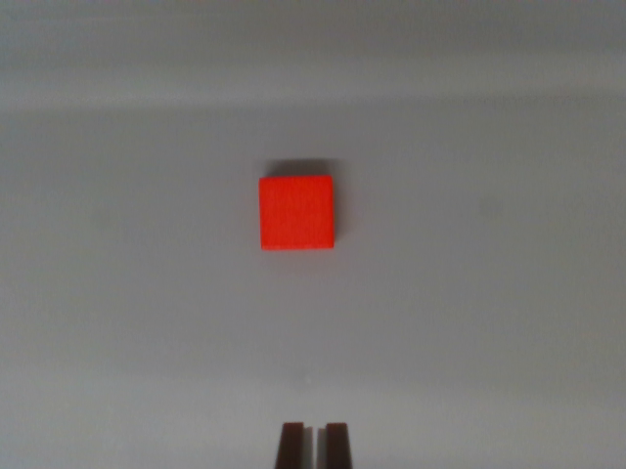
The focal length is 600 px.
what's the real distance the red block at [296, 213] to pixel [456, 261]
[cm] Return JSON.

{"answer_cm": 10.8}

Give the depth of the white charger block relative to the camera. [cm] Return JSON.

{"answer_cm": null}

